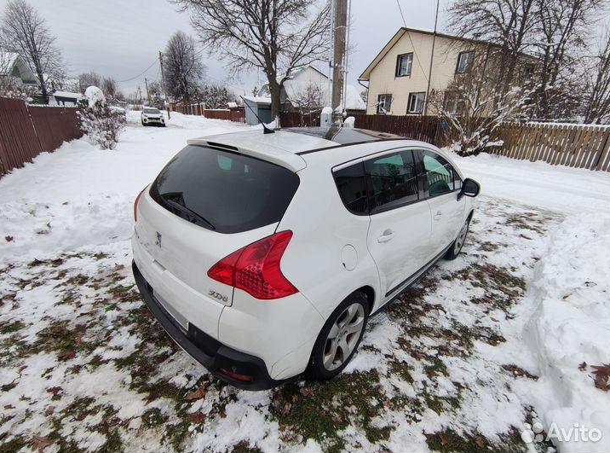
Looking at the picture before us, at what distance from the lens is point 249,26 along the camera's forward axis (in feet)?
79.3

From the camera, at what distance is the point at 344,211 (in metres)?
1.98

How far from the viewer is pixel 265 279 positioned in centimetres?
157

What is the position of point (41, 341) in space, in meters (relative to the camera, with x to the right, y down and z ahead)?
(-2.20, 0.96, 2.45)

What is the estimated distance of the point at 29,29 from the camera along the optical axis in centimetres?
3846

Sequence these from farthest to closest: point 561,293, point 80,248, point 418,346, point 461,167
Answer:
point 461,167, point 80,248, point 561,293, point 418,346

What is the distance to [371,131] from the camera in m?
3.07

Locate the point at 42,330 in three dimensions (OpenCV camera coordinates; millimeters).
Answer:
(-2294, 906, 2563)

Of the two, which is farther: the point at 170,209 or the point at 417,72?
the point at 417,72

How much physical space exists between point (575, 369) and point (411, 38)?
88.7 feet

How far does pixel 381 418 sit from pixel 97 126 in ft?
41.8

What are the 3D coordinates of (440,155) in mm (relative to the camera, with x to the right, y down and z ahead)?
(1580, -823, 3419)

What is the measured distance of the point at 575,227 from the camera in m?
4.82

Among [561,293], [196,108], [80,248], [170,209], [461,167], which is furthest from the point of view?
[196,108]

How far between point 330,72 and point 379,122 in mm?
11309

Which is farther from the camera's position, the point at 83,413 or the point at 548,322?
the point at 548,322

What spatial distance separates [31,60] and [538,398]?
5771 centimetres

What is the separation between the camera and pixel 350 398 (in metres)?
2.12

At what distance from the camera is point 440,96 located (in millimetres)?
14672

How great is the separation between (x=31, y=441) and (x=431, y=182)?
368 centimetres

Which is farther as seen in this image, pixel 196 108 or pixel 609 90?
pixel 196 108

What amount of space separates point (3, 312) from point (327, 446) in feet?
10.3

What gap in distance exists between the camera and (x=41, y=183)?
19.3ft
